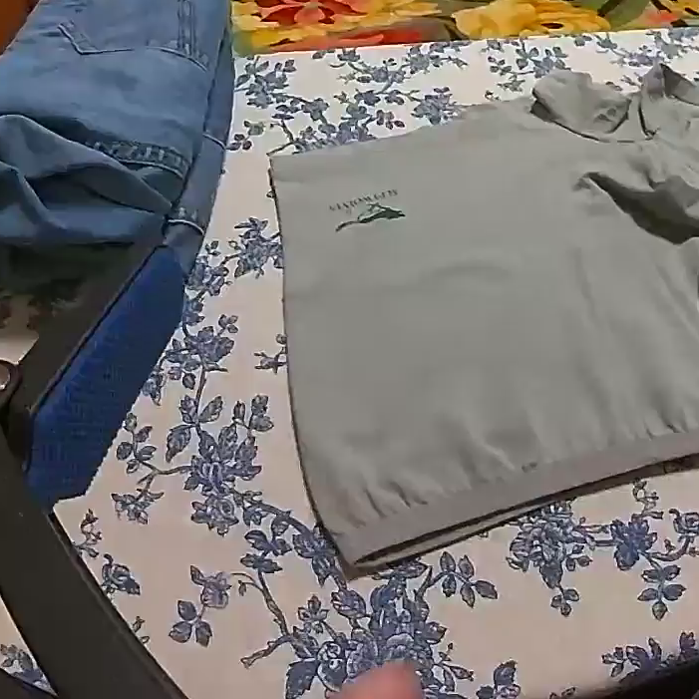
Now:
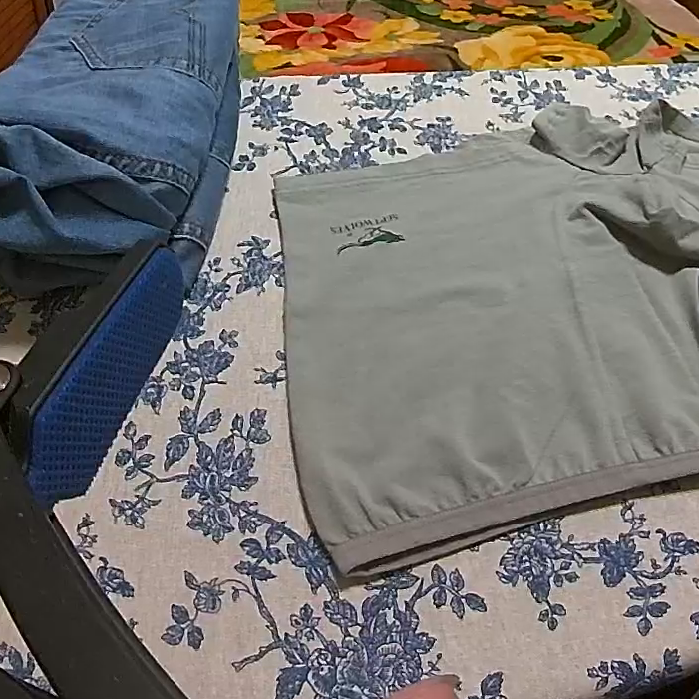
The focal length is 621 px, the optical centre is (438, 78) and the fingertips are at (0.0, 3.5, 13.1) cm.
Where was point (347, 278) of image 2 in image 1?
[347, 257]
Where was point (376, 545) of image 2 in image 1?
[383, 533]
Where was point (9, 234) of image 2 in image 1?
[2, 228]
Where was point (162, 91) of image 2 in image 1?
[152, 73]
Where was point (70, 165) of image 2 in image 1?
[60, 153]
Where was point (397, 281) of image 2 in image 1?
[398, 259]
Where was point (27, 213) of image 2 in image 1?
[19, 205]
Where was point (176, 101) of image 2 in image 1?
[168, 82]
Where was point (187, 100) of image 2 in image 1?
[179, 81]
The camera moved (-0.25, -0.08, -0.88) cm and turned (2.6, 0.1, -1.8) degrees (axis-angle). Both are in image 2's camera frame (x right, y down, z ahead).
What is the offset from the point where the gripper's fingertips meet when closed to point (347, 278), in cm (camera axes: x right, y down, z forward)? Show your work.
Same point in image 1: (347, 257)
Lens distortion: small
Corrected for the turn = (347, 257) rotated by (-2.6, -0.1, 1.8) degrees = (338, 285)
Disparity in x = 338 − 347 = -9 px, too small to triangulate
Depth by eye ≈ 31.2 cm
Right of the camera ≈ -4.8 cm
Down from the camera ≈ 10.5 cm
From the fingertips = (right, down, depth) − fingertips = (-4.8, 10.5, 31.2) − (0.0, 3.5, 13.1) = (-4.8, 7.0, 18.1) cm
Is that point where the fingertips would close? no
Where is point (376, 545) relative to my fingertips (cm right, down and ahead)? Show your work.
Same point in image 1: (383, 533)
Lens distortion: too large to triangulate
Depth by eye ≈ 17.8 cm
Right of the camera ≈ -2.3 cm
Down from the camera ≈ 17.1 cm
From the fingertips = (right, down, depth) − fingertips = (-2.3, 17.1, 17.8) − (0.0, 3.5, 13.1) = (-2.3, 13.6, 4.7) cm
Is that point where the fingertips would close? no
